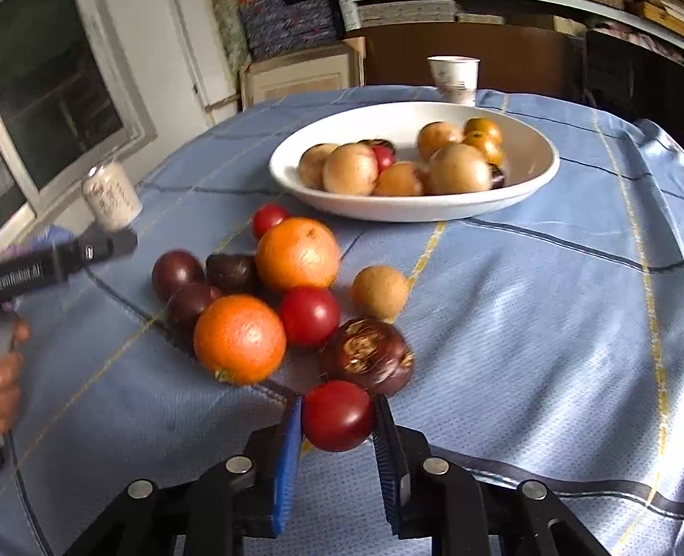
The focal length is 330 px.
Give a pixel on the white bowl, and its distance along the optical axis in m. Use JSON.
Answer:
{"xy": [444, 212], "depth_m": 0.196}

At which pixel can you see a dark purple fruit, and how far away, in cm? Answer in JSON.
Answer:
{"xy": [367, 357], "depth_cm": 13.9}

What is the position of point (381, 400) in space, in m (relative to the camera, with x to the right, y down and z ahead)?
(0.013, 0.042, 0.107)

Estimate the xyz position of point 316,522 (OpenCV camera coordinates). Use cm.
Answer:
(-1.0, 9.6, 10.4)

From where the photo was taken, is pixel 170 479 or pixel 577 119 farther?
pixel 577 119

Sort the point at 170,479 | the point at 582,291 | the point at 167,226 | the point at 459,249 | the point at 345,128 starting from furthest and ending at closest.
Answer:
the point at 345,128
the point at 167,226
the point at 459,249
the point at 582,291
the point at 170,479

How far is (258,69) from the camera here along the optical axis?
4.507ft

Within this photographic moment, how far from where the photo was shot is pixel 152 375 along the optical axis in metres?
0.176

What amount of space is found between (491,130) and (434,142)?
0.057m

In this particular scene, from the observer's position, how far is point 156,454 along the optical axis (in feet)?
0.439

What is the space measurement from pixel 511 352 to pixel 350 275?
0.348ft

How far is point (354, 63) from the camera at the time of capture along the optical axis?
116.4 centimetres

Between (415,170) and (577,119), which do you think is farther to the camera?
(577,119)

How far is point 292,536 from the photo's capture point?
100 millimetres

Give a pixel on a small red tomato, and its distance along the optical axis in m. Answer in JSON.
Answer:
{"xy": [337, 424], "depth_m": 0.103}

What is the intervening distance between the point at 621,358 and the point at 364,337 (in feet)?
0.465

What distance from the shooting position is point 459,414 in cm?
13.1

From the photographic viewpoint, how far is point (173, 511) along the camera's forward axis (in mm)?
56

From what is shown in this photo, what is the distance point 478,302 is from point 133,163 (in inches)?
58.71

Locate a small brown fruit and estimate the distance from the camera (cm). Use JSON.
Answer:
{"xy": [380, 293], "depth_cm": 16.6}

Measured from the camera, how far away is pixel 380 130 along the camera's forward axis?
1.191 feet
